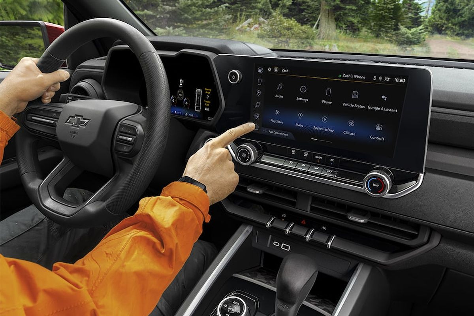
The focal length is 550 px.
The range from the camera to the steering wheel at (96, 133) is ninety-four centimetres.
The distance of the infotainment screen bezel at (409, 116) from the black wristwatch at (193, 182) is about thirty-four centimetres.
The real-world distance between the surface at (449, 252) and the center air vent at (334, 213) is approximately twenty centimetres.
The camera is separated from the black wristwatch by eighty-four centimetres.
